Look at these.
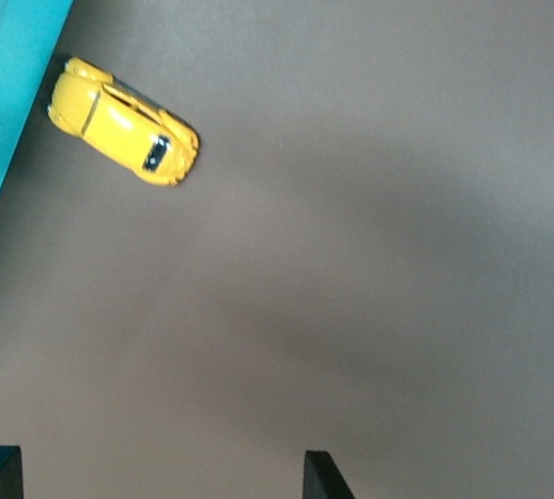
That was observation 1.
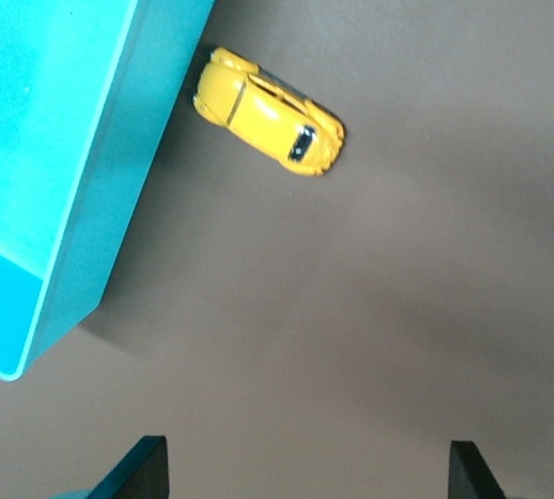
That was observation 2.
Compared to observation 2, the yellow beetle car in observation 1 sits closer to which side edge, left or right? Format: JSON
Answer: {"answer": "left"}
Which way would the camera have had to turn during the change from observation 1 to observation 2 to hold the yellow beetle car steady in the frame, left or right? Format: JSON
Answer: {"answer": "right"}
